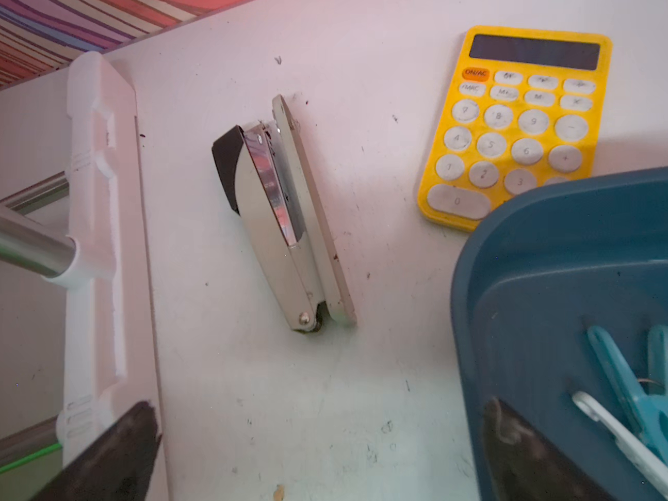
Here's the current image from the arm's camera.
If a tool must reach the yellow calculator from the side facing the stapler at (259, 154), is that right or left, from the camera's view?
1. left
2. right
1.
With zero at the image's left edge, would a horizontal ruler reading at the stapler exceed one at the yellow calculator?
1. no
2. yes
1.
